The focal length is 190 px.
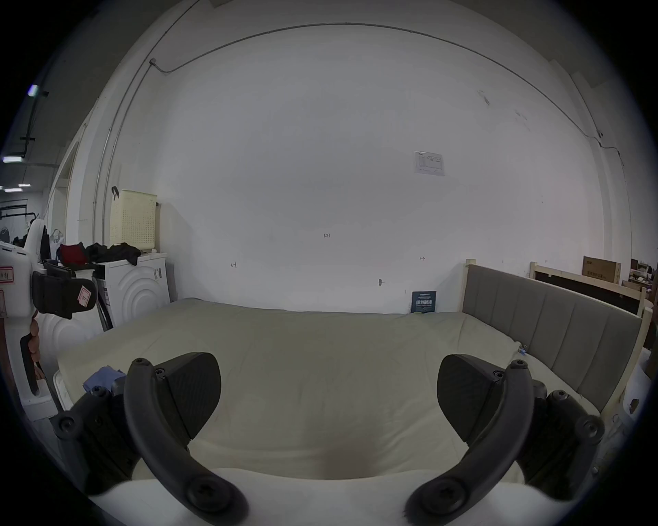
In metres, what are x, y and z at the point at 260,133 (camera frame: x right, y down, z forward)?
(-0.478, -0.904, 1.105)

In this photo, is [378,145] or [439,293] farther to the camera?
[439,293]

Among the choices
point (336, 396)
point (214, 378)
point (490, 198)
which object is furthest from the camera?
point (490, 198)

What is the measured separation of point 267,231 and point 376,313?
862 millimetres

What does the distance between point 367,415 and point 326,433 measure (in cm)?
11.6

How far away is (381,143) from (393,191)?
332 millimetres

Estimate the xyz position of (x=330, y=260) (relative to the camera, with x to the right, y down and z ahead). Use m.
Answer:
(0.010, -0.019, 1.180)

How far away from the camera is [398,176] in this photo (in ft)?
3.570

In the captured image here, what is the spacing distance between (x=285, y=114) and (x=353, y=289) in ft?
4.201

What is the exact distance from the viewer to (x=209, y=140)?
1.130 metres

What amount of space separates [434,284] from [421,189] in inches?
24.12

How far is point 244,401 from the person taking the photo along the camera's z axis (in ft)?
1.351

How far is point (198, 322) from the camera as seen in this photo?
85.1 cm

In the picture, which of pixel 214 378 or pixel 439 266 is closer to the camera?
pixel 214 378

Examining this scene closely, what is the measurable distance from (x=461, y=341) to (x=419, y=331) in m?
0.215

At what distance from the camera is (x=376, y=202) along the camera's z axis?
3.672ft

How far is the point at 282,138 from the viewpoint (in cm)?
110.3

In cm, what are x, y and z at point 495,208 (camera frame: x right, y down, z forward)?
(121.0, -40.5, 104.6)

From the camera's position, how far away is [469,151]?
1.012 metres

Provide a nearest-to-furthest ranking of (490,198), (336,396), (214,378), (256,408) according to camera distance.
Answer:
(214,378), (256,408), (336,396), (490,198)

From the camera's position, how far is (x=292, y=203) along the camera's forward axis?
1.155m

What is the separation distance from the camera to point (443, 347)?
667 millimetres

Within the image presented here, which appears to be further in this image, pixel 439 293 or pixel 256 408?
pixel 439 293
